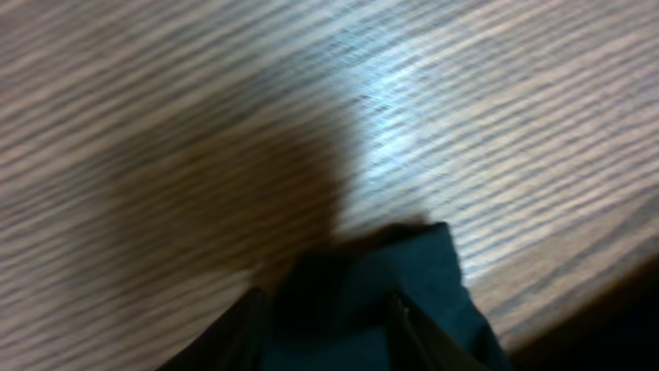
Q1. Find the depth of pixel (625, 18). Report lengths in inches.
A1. around 4.1 inches

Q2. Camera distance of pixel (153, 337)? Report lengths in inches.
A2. around 4.4 inches

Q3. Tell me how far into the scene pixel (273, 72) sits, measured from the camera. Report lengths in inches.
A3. around 4.0 inches

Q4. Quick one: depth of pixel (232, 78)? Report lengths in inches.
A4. around 3.9 inches

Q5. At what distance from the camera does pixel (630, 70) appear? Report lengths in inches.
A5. around 4.2 inches

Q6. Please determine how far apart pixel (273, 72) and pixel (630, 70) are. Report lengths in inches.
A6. around 4.5 inches

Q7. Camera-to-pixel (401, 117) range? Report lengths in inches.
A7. around 4.1 inches

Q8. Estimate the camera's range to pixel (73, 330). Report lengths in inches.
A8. around 4.4 inches

